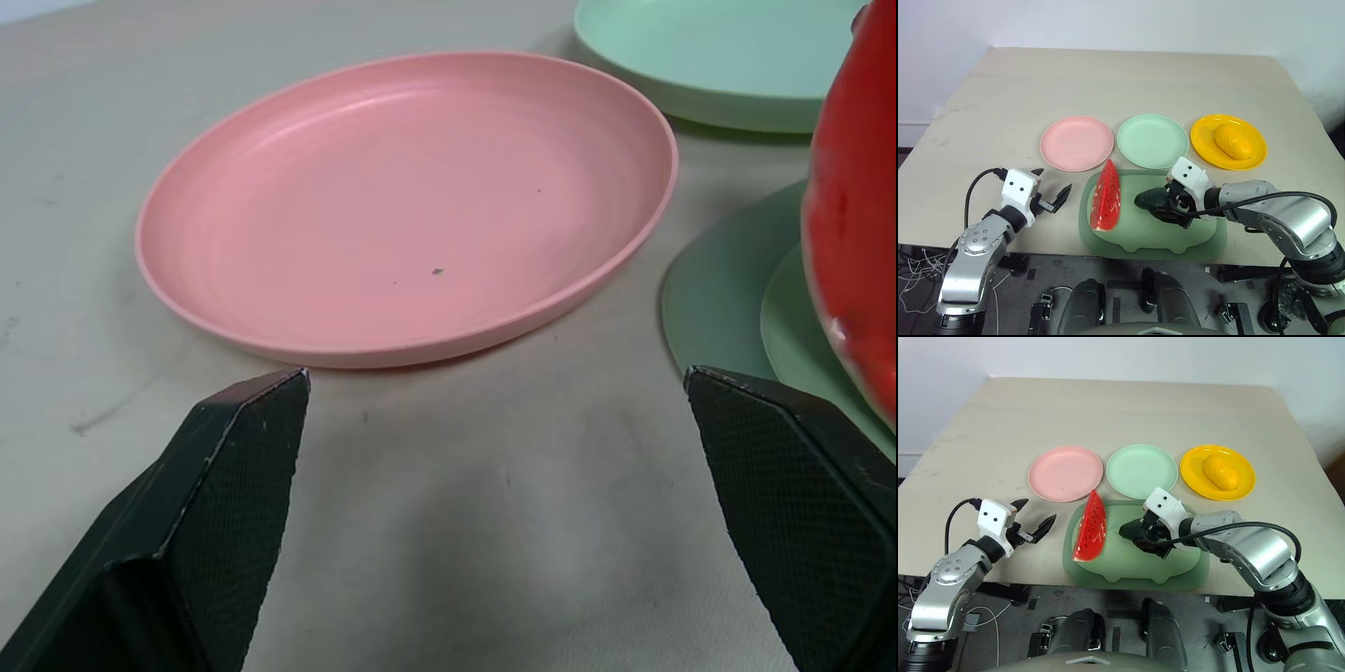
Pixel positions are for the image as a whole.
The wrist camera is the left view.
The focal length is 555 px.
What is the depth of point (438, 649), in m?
0.115
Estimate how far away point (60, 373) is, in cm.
18.8
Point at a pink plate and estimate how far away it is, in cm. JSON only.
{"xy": [408, 210], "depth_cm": 22.2}
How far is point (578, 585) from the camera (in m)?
0.122
